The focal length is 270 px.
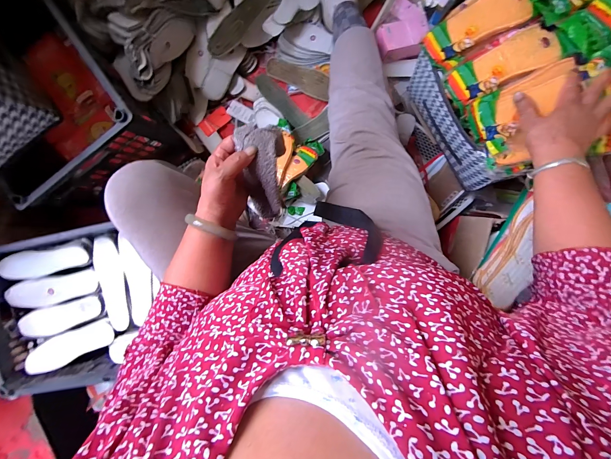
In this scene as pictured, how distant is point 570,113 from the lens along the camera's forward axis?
353 mm

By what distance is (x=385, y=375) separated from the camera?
170 millimetres

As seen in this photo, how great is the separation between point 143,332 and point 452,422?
0.345m

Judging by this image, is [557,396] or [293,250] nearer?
[557,396]

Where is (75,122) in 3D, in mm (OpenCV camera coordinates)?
(-645, -300, 770)

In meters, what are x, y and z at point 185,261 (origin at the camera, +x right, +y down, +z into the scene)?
(-0.160, 0.042, 0.364)

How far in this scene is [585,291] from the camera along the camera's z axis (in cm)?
29.2

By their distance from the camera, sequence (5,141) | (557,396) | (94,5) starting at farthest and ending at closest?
(94,5) → (5,141) → (557,396)

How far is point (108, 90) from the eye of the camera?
565 mm

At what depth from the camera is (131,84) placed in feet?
2.182

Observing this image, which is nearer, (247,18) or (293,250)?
(293,250)

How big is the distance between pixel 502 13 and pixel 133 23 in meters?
0.760

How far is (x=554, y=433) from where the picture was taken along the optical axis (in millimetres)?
148

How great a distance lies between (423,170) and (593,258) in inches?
18.34

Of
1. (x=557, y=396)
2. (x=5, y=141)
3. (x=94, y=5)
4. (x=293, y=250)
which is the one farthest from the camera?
(x=94, y=5)

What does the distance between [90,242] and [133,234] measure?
39.2 centimetres

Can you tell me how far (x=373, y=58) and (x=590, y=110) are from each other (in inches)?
14.66

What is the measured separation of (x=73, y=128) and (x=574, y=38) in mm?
1124

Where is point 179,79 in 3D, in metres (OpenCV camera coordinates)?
(-0.346, -0.411, 0.752)

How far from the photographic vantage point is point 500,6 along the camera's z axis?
1.469ft

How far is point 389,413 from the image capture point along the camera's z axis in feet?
0.510

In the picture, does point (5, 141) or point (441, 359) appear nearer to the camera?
point (441, 359)

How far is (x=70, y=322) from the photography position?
718 mm
